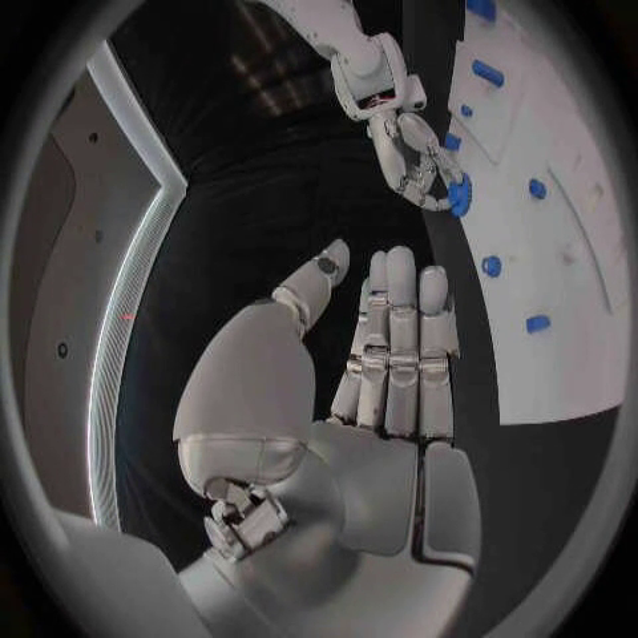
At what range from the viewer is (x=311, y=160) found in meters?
0.920

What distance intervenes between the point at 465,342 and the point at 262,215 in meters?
0.961

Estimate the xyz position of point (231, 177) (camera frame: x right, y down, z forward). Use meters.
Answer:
(-0.679, -0.865, 1.097)

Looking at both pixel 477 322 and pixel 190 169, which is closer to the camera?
pixel 477 322

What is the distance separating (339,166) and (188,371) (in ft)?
3.712

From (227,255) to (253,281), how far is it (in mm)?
248

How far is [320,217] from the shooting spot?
769 millimetres

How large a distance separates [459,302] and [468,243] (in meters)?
0.090

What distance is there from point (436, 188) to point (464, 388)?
34.7 cm

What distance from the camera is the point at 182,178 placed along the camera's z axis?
3.901 feet

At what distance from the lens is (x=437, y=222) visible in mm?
351

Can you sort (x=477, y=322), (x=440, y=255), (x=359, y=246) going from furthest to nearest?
(x=359, y=246), (x=440, y=255), (x=477, y=322)

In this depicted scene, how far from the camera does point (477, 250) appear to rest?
8.14 inches

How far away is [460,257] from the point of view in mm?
269

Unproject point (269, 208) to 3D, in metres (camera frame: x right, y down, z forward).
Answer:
(-0.285, -0.486, 0.876)

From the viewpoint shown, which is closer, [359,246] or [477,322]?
[477,322]

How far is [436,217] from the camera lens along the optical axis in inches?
13.91

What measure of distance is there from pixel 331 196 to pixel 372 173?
24.4cm

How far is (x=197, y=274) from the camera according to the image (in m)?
0.870

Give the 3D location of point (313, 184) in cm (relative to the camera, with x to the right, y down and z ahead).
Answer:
(-4.9, -57.9, 85.1)

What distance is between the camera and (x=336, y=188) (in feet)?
2.640

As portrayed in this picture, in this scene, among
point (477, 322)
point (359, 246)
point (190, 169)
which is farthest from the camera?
point (190, 169)
